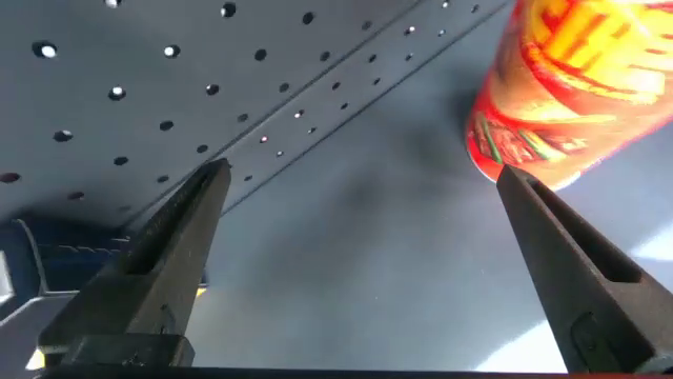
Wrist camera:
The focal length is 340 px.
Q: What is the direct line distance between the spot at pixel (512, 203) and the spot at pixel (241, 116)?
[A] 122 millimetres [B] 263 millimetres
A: A
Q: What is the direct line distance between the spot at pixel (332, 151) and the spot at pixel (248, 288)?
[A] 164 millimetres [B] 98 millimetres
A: B
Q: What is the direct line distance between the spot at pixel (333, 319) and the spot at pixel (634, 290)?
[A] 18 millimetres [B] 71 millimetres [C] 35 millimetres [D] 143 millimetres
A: D
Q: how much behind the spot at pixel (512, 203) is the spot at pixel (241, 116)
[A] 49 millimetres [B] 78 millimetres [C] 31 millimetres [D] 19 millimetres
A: A
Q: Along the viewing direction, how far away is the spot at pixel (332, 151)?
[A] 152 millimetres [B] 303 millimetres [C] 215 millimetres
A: C
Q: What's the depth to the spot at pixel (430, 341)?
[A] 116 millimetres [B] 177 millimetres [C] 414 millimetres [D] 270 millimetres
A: B
